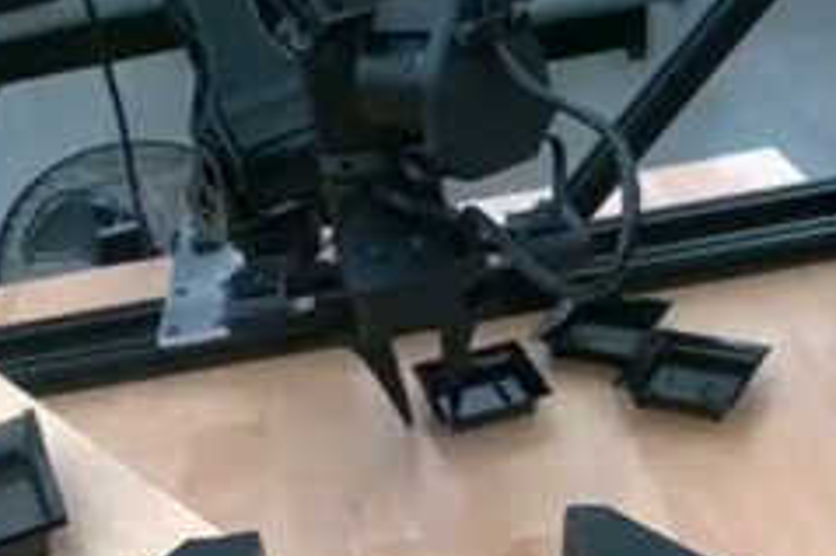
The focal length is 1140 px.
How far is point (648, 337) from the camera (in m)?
0.605
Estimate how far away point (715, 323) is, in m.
0.631
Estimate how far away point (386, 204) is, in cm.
52.1
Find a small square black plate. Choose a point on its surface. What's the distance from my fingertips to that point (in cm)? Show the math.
Where the fingertips would meet: at (401, 551), depth ≈ 11.0 cm
Small square black plate: at (501, 389), depth ≈ 59.7 cm
Ahead = object depth - fingertip depth = 59.7 - 11.0 = 48.7 cm
Right of the fingertips ≈ 9.8 cm
Down from the fingertips ≈ 0.0 cm
Total distance = √(ahead² + right² + down²) = √(48.7² + 9.8² + 0.0²) = 49.7 cm
